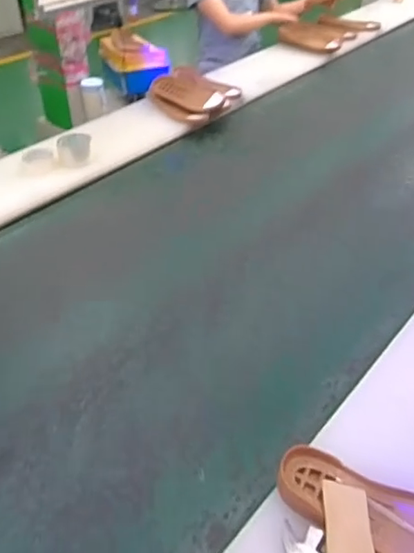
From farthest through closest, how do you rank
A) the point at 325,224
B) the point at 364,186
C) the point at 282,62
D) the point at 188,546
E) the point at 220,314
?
the point at 282,62 > the point at 364,186 > the point at 325,224 > the point at 220,314 > the point at 188,546

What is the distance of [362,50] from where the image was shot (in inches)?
95.04

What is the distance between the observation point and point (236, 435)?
91.2cm

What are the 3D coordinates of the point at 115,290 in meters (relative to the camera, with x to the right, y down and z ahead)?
(-0.194, 0.022, 1.188)

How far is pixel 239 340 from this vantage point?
3.547 feet

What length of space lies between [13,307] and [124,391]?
14.00 inches

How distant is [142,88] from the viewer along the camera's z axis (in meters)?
1.942

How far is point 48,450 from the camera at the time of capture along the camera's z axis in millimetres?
899

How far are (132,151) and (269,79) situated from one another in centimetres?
91.3

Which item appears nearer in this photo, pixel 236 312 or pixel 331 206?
pixel 236 312

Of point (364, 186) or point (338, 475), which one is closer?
point (338, 475)

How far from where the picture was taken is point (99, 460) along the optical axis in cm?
88.6

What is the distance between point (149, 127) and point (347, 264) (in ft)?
2.392

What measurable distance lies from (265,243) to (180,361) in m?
0.385

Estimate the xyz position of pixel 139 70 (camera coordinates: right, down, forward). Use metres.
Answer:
(-0.243, -0.749, 1.869)

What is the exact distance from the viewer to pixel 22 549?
80.6cm

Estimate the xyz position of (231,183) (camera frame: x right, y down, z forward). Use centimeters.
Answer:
(6.8, -25.8, 146.3)

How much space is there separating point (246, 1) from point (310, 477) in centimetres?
213.4

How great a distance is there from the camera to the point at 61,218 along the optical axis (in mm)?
1351

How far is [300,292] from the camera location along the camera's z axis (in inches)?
46.20

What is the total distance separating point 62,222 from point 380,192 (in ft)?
2.751

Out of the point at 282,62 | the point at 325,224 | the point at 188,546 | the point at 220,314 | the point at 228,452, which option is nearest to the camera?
the point at 188,546

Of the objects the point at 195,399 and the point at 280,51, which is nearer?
the point at 195,399
